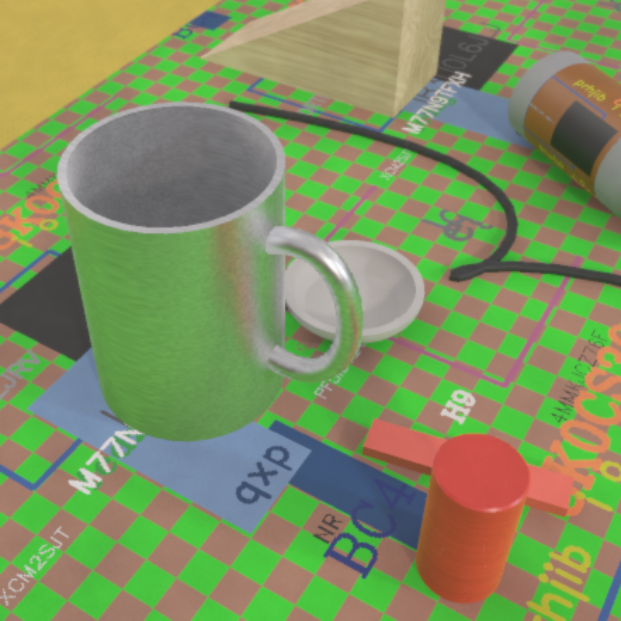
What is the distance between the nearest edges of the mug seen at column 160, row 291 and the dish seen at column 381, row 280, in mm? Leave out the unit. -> 8
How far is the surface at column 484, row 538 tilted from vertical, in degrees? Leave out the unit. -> 0
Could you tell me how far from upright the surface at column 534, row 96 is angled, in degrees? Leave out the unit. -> 29
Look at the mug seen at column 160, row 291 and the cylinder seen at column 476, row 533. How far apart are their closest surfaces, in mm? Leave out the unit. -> 53
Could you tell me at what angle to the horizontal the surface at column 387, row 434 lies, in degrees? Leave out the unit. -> 0
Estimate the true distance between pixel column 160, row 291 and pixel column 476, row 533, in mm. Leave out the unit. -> 130
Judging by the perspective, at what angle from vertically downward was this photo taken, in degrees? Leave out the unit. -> 46
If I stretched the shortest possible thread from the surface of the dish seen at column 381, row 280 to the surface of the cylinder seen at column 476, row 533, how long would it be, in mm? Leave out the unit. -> 90
